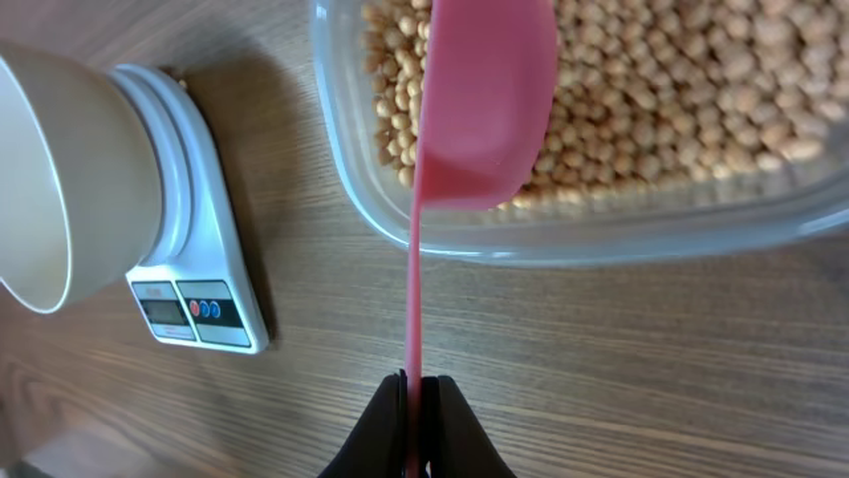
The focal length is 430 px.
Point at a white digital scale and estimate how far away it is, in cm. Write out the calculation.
Pixel: (190, 280)
Edge pixels: (129, 65), (209, 348)
Apparent span = √((209 − 129)² + (348 − 65)²) = 294 px
Physical span ≈ 21.4 cm
Distance = focal length × physical span ÷ apparent span = 430 × 21.4 ÷ 294 = 31.3 cm
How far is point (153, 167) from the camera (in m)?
0.266
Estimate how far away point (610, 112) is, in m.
0.143
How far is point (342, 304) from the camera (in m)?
0.275
